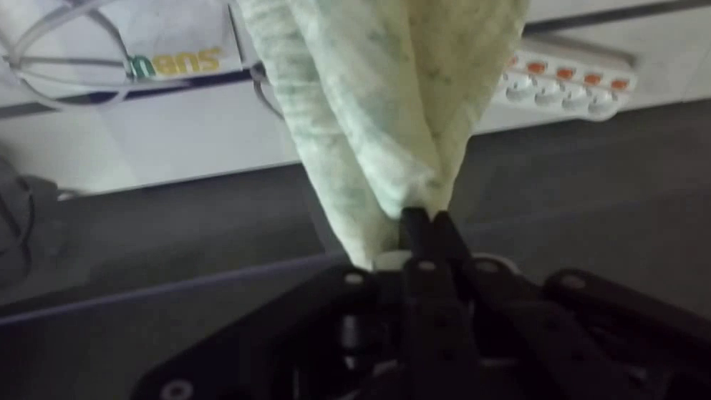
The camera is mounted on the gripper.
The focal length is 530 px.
**Question:** Not the pixel distance, the real one: how far is the spot at pixel [271, 324] from the spot at pixel [531, 210] (centimeters)?
**Answer:** 65.1 cm

**Question:** Estimate depth: the spot at pixel [531, 210]. Give it in centimeters.
**Answer:** 70.5 cm

**Question:** what is distance of the spot at pixel [554, 250] to the camera
Give it in centimeters.
**Answer:** 67.1 cm

